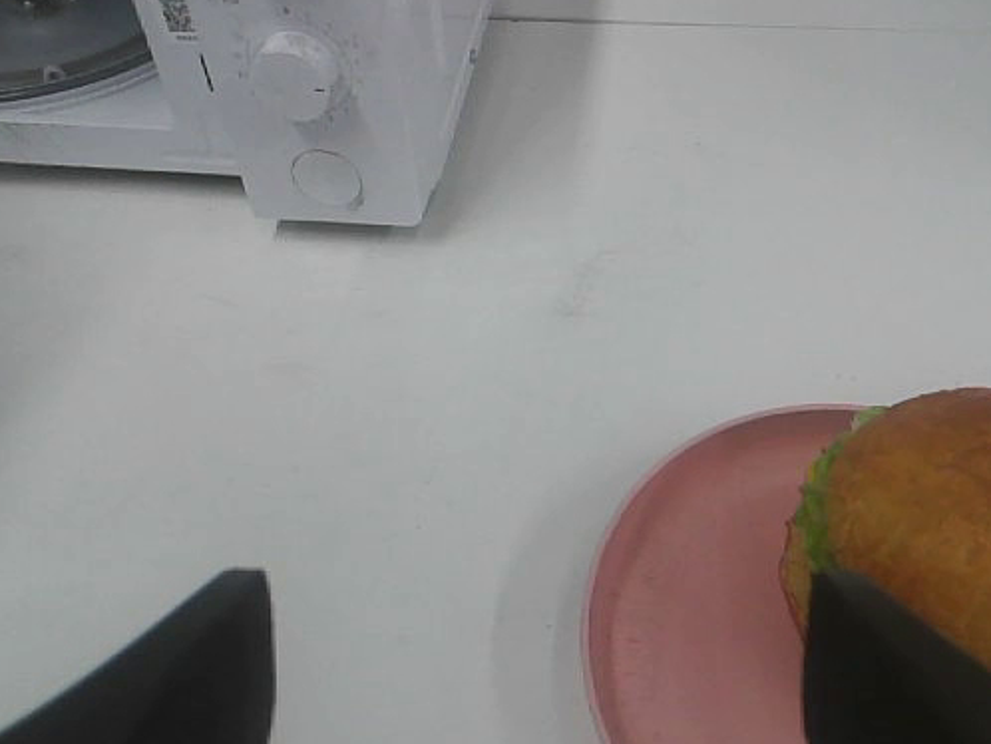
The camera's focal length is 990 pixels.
- the round button at (327, 178)_width: 3 cm.
- camera depth of the microwave: 45 cm.
- the microwave at (299, 68) ↔ the pink plate at (693, 647) distance: 30 cm.
